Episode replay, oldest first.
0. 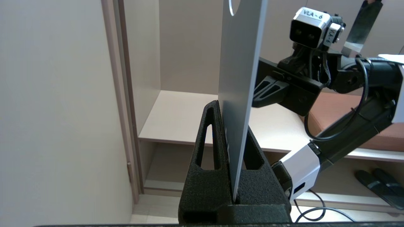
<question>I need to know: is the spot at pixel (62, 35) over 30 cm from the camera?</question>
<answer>Yes.</answer>
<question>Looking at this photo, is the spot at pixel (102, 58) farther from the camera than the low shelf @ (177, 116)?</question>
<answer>No.</answer>
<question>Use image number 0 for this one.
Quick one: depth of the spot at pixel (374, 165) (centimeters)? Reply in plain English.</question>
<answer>It's roughly 133.8 cm from the lens.</answer>
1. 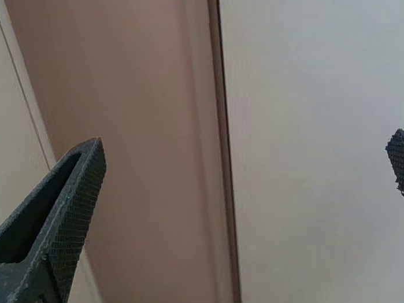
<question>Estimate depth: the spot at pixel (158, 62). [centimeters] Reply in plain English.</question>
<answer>I'd estimate 64.8 cm.</answer>
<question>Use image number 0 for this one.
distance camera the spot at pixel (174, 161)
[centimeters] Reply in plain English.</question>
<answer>About 131.6 cm.</answer>
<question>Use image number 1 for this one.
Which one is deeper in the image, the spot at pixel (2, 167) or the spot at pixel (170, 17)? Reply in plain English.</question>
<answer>My answer is the spot at pixel (170, 17).</answer>
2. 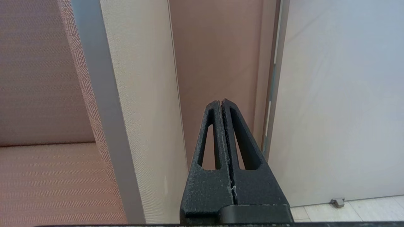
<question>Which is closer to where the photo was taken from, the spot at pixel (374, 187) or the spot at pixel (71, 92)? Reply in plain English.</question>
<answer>The spot at pixel (71, 92) is closer.</answer>
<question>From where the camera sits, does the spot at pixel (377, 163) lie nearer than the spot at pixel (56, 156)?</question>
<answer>No.</answer>
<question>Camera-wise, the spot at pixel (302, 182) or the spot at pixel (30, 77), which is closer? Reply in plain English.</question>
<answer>The spot at pixel (30, 77).</answer>
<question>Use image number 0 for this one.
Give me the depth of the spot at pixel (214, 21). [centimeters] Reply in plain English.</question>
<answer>The depth is 109.9 cm.</answer>
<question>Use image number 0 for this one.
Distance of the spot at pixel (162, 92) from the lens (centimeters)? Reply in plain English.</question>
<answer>Roughly 129.8 cm from the viewpoint.</answer>
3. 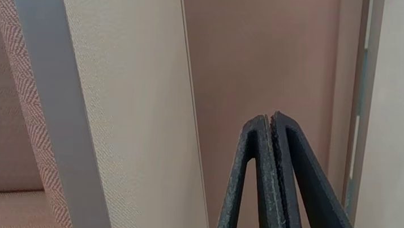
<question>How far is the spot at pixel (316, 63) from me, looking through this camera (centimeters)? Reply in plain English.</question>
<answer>Maybe 60.0 cm.</answer>
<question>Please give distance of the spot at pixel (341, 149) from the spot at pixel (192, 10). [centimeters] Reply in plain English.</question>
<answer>~35.2 cm</answer>
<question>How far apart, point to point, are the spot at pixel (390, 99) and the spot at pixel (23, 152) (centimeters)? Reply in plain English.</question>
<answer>Estimated: 60.7 cm.</answer>
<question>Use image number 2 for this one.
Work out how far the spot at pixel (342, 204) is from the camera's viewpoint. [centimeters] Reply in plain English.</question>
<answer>Estimated at 82.6 cm.</answer>
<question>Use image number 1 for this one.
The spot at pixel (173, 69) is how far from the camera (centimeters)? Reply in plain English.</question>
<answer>65.1 cm.</answer>
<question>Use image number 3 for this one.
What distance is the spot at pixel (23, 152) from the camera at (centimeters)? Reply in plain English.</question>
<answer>It's roughly 63.0 cm from the lens.</answer>
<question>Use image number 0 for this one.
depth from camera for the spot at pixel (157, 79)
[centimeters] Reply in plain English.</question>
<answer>Roughly 119.6 cm from the viewpoint.</answer>
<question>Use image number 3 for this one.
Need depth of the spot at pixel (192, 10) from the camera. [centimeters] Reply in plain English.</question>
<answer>It's about 57.6 cm away.</answer>
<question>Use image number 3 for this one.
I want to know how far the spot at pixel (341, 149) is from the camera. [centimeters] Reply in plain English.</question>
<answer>It's about 64.7 cm away.</answer>
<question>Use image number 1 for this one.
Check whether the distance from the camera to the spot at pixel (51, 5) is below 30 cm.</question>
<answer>No.</answer>
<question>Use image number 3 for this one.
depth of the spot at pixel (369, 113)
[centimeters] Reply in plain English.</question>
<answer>Depth: 59.2 cm.</answer>
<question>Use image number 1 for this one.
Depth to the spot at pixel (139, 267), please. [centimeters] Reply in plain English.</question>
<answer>It's roughly 86.2 cm from the lens.</answer>
